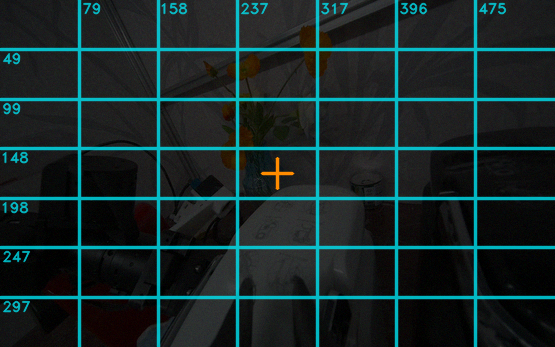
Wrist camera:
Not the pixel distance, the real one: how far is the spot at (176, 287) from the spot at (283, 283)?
13.5cm
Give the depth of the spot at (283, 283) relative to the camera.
11.4cm
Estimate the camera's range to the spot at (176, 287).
19.2cm
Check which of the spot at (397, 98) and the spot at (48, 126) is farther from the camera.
The spot at (48, 126)
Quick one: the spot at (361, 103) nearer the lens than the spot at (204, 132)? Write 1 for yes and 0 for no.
1
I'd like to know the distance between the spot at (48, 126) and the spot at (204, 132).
42.4cm
